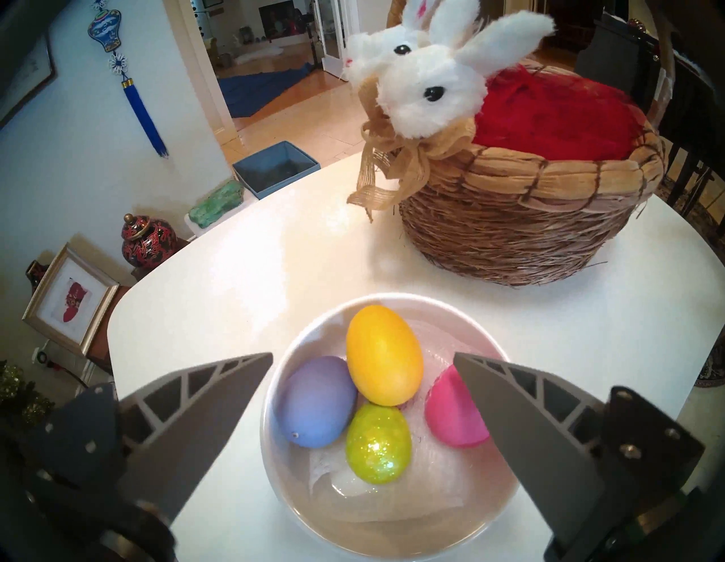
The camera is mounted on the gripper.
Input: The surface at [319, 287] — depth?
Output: ~25.1 centimeters
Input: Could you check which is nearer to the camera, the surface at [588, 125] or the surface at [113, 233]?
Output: the surface at [588, 125]
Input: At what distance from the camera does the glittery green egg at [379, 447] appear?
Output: ~12.6 centimeters
